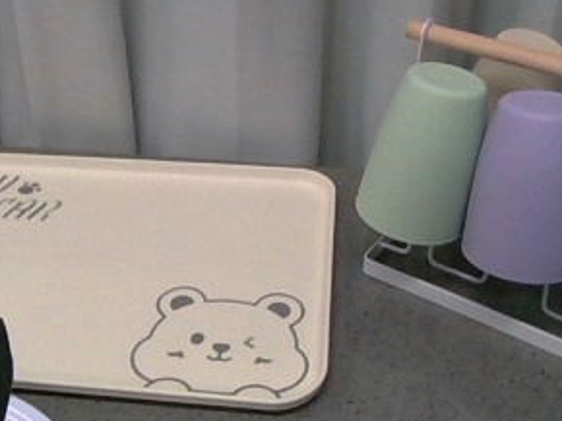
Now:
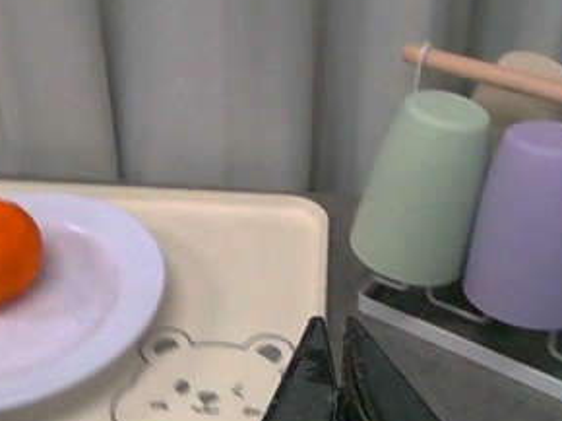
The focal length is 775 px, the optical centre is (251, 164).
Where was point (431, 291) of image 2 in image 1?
[432, 253]
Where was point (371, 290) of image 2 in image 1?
[375, 253]
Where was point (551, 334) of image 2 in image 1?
[544, 291]
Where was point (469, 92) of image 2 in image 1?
[471, 65]
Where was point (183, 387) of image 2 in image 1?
[198, 338]
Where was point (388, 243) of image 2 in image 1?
[390, 205]
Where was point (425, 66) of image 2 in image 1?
[427, 41]
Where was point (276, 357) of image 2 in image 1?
[286, 314]
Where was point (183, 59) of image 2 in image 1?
[198, 37]
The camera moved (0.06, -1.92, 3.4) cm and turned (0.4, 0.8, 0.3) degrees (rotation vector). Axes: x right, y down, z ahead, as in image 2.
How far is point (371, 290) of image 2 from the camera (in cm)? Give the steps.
In image 1: (375, 253)
Lens distortion: small
With the camera's turn undone = (375, 253) rotated by (-0.4, -0.8, -0.3) degrees = (365, 258)
Parallax in y = 258 - 290 = -32 px
Pixels from centre = 258 - 164 = 94 px
Depth = (focal length · move down - pixels from centre · move ahead) / parallax = (775 · (-1.92) - 94 · 3.4) / (-32) = (-1488 - 319.6) / (-32) = -1807.6 / (-32) = 56.5 cm
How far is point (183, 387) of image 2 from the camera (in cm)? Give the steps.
In image 1: (198, 338)
Lens distortion: small
With the camera's turn undone = (198, 338) rotated by (-0.4, -0.8, -0.3) degrees = (188, 344)
Parallax in y = 344 - 387 = -43 px
Pixels from centre = 344 - 164 = 180 px
Depth = (focal length · move down - pixels from centre · move ahead) / parallax = (775 · (-1.92) - 180 · 3.4) / (-43) = (-1488 - 612) / (-43) = -2100 / (-43) = 48.8 cm
